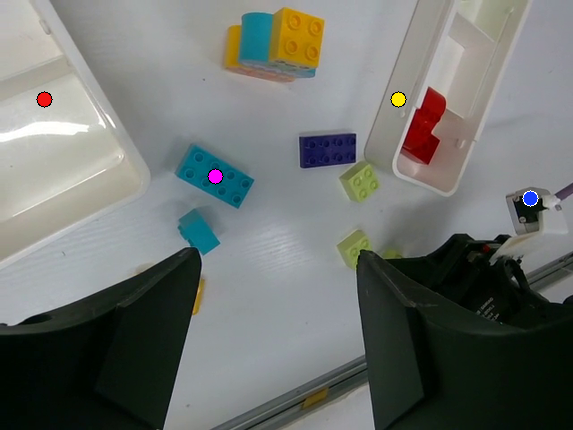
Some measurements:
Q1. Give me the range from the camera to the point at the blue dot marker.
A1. About 0.302 m.

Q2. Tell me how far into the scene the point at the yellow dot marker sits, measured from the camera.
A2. About 0.359 m.

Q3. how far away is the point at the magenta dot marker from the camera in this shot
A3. About 0.311 m.

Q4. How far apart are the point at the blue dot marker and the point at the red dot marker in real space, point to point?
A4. About 0.402 m.

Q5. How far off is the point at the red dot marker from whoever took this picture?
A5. About 0.260 m.

